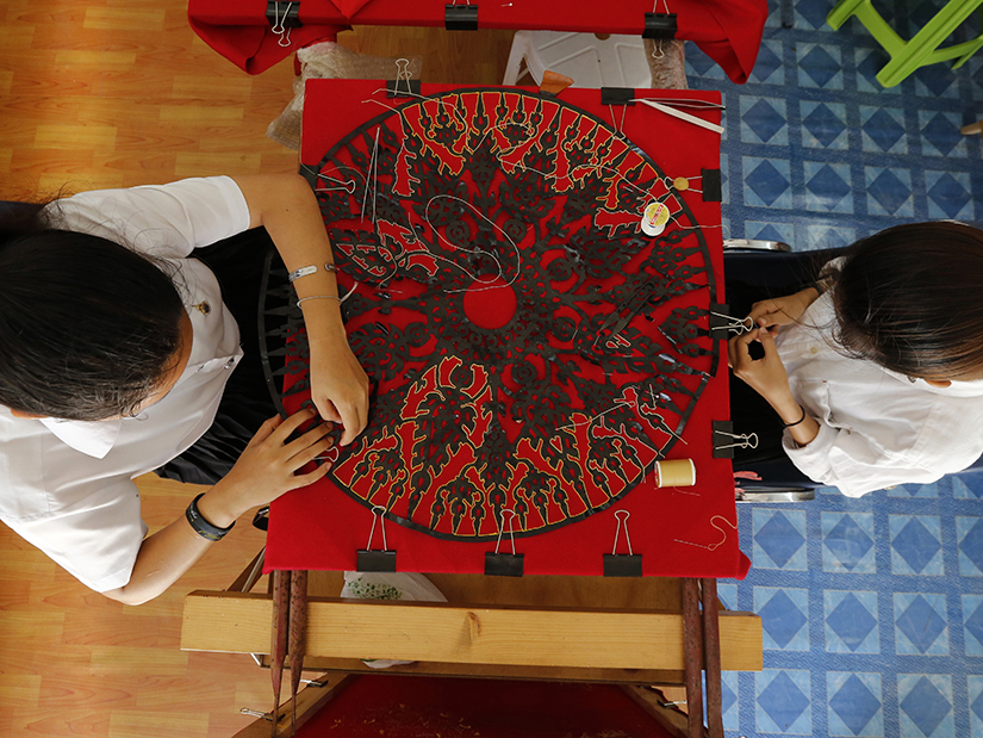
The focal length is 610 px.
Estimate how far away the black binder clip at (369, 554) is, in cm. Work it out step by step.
Edge pixels: (376, 505), (376, 572)
Physical size ≈ 11.2 cm
Apparent size = 572 - 505 = 67 px
Distance from the camera = focal length · physical size / apparent size = 610 · 11.2 / 67 = 102.0 cm
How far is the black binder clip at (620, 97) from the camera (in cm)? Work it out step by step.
Edge pixels: (601, 95), (635, 96)
Physical size ≈ 6.6 cm
Apparent size = √((635 - 601)² + (96 - 95)²) = 34 px
Distance from the camera = focal length · physical size / apparent size = 610 · 6.6 / 34 = 118.4 cm
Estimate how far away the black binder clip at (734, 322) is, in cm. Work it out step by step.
Edge pixels: (710, 325), (754, 325)
Physical size ≈ 8.1 cm
Apparent size = 754 - 710 = 44 px
Distance from the camera = focal length · physical size / apparent size = 610 · 8.1 / 44 = 112.3 cm
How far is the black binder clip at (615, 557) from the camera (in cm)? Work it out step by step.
Edge pixels: (623, 508), (622, 576)
Physical size ≈ 11.5 cm
Apparent size = √((623 - 622)² + (576 - 508)²) = 68 px
Distance from the camera = focal length · physical size / apparent size = 610 · 11.5 / 68 = 103.2 cm
